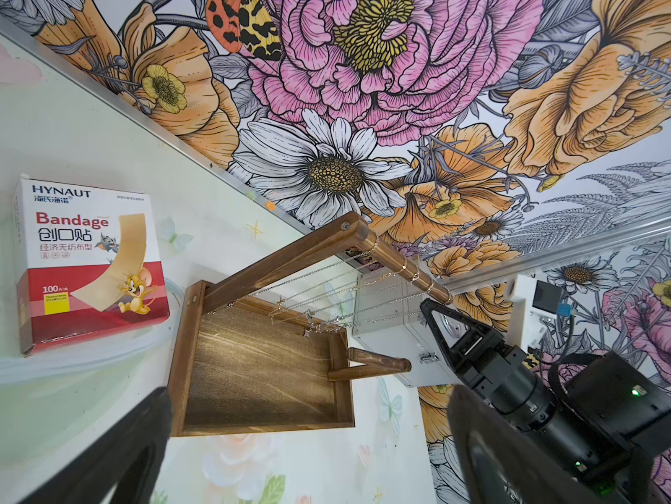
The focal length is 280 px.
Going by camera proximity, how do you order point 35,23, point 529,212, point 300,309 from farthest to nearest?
point 529,212 > point 300,309 > point 35,23

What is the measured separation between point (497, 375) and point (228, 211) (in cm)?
41.0

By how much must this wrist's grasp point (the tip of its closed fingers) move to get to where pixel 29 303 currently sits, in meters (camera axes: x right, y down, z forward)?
(-0.226, -0.011, 0.102)

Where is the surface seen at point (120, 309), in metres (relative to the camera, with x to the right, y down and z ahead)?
(-0.198, 0.049, 0.246)

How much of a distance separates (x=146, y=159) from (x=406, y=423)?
720 millimetres

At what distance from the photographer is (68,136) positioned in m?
0.291

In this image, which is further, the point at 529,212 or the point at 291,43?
the point at 529,212

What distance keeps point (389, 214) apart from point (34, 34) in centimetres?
59.7

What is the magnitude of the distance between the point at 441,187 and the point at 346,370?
36.7 cm

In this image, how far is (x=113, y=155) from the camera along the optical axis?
0.325 meters

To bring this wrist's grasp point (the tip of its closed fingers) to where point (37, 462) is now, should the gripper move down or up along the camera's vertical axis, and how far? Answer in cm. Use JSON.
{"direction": "down", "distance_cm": 10.6}

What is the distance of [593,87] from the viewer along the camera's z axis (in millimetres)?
417

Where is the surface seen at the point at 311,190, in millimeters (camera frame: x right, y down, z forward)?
(-49, -113, 546)

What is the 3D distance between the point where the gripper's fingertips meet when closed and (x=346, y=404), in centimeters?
43.6

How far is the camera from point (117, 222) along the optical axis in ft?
0.868

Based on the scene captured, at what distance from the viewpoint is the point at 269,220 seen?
525 millimetres

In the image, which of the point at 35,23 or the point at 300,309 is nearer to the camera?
the point at 35,23

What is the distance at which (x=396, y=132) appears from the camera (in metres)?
0.451

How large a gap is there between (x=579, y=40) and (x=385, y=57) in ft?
0.775

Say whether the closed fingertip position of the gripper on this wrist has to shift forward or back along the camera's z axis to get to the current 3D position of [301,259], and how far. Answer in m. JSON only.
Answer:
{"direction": "forward", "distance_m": 0.149}

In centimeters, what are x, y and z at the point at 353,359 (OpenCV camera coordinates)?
(2.0, 12.0, 34.5)

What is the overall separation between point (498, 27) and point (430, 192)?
26.6 cm

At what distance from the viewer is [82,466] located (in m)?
0.061

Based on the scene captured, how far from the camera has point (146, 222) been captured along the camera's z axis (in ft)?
0.948

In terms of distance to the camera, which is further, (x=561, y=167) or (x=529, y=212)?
(x=529, y=212)

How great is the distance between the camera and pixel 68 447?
0.730ft

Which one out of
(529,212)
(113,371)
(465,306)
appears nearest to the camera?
(113,371)
